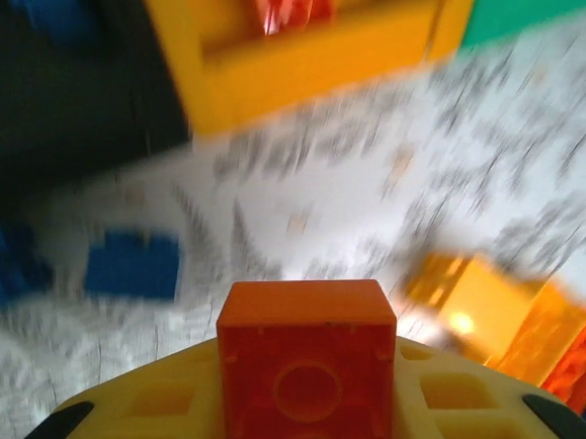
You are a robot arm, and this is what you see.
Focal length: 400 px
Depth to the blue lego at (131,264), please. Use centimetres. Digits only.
14.4
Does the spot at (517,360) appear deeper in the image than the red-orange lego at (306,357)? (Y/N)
Y
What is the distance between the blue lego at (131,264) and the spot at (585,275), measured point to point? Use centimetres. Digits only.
23.8
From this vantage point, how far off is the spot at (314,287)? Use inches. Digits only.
3.1
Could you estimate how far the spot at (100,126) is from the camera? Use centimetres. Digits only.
13.1
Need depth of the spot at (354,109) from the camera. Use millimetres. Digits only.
194
